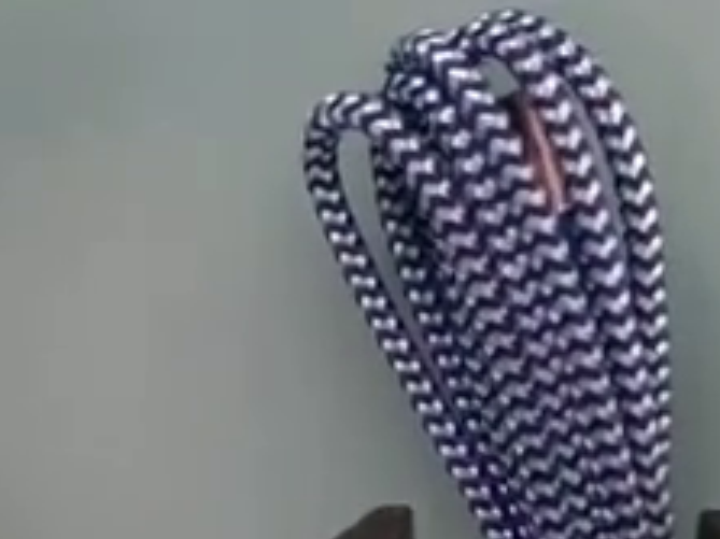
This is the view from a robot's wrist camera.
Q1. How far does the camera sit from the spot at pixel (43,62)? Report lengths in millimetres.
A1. ~124 millimetres.

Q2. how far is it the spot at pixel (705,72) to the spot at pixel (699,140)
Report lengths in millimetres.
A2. ~7 millimetres.

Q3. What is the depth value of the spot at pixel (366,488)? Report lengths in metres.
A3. ~0.124 metres.

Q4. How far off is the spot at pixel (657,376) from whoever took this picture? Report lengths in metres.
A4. ~0.101 metres.

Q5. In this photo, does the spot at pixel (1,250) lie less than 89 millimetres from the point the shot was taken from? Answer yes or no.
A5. No.

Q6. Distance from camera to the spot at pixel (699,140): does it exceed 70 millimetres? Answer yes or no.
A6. Yes.

